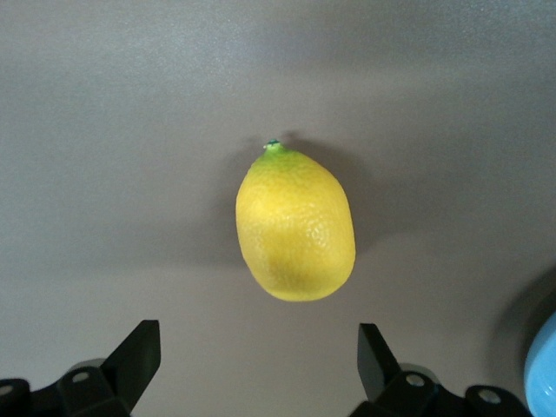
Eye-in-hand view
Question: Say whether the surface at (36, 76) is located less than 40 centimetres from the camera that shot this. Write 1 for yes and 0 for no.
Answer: 1

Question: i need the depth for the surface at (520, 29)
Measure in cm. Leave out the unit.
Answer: 16.4

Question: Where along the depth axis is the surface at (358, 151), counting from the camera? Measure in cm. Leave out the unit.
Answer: 19.7

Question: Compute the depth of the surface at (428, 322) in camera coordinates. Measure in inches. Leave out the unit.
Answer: 9.9

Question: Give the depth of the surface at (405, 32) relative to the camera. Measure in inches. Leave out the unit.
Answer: 6.6

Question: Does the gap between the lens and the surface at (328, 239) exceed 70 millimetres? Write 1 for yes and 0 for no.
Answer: 1

